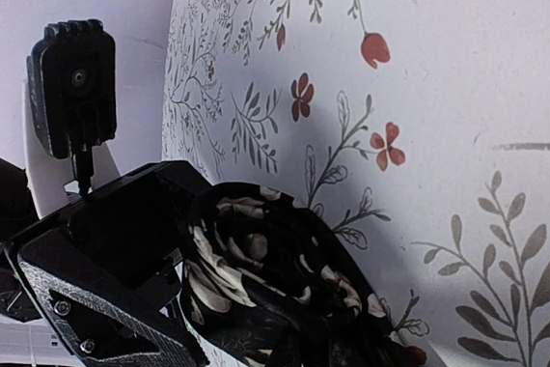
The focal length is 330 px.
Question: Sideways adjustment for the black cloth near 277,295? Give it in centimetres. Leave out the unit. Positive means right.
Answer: -1.0

